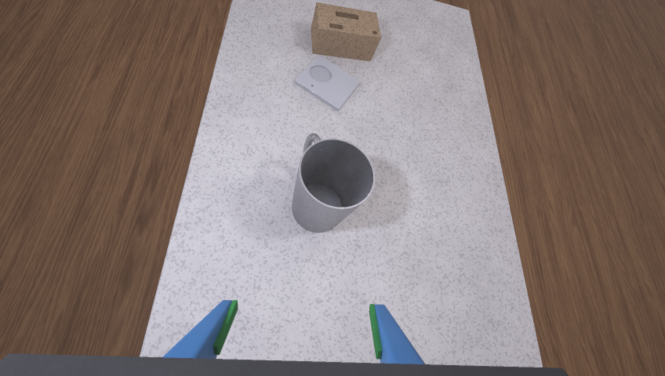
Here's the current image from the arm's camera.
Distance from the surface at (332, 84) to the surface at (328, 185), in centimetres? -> 20.6
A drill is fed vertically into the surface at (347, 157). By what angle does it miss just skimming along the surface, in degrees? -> 3
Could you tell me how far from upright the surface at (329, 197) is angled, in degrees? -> 90
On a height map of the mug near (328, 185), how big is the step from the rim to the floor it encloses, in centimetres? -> 11.7
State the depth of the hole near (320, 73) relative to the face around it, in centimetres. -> 0.5
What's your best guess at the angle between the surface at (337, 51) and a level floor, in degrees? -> 90
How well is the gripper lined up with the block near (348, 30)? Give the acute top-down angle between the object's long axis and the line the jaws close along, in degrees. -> 6
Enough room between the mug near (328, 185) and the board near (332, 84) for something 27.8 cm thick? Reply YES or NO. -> NO
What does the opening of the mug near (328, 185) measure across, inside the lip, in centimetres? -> 8.9
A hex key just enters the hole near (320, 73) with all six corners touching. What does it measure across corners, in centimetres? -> 4.2
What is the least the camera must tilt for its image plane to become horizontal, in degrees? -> 28
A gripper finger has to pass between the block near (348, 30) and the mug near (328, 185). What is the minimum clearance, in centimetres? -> 24.1
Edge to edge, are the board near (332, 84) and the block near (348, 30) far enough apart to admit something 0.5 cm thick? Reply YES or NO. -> YES
